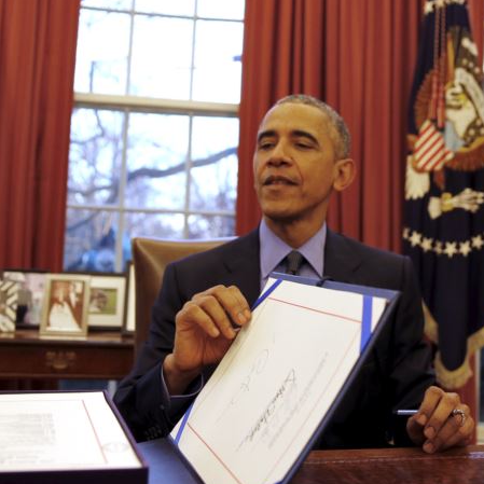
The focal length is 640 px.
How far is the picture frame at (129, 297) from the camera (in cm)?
265.4
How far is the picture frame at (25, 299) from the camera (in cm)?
258.8
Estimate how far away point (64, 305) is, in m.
2.512
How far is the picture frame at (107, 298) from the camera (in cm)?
265.4
